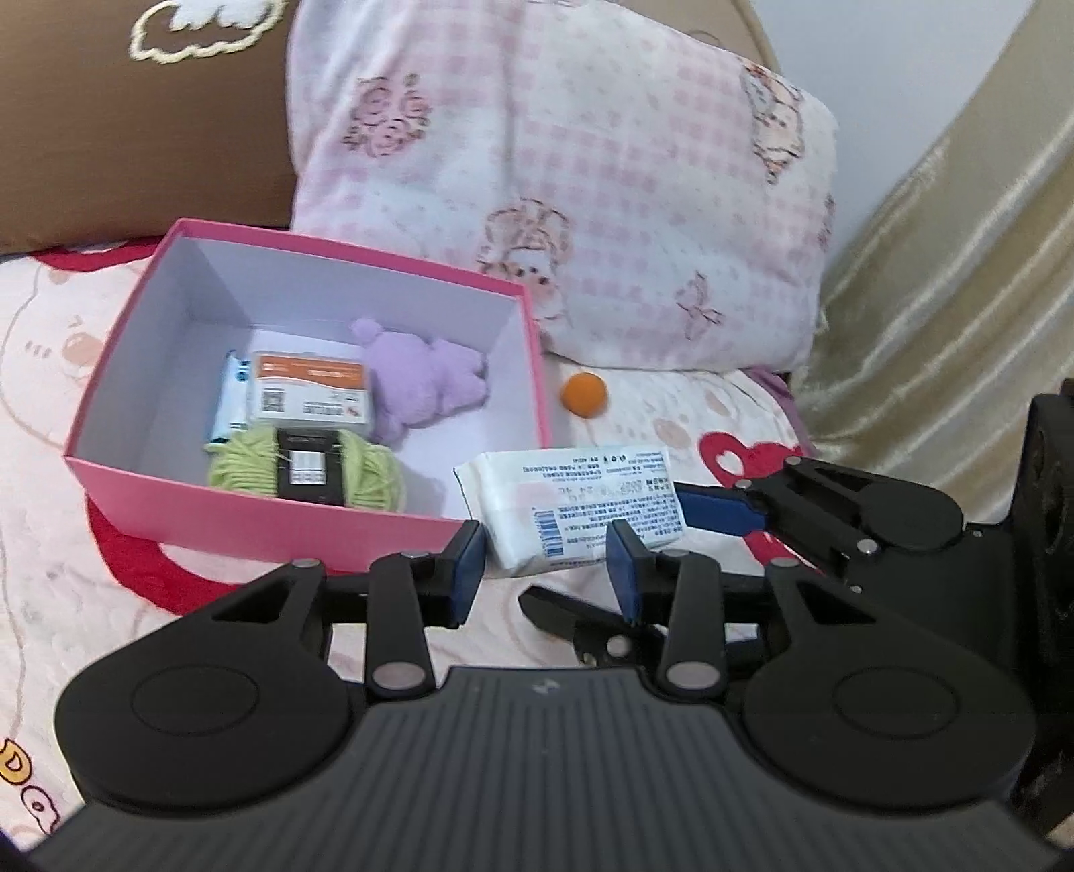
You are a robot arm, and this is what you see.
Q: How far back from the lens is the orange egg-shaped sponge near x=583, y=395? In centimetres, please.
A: approx. 46.8 cm
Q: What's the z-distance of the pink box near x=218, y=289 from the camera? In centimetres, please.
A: approx. 33.7 cm
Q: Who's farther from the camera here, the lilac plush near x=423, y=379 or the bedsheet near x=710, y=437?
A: the bedsheet
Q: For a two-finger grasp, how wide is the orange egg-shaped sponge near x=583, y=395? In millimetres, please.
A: approx. 45 mm
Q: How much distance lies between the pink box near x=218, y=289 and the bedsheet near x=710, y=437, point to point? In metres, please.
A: approx. 0.510 m
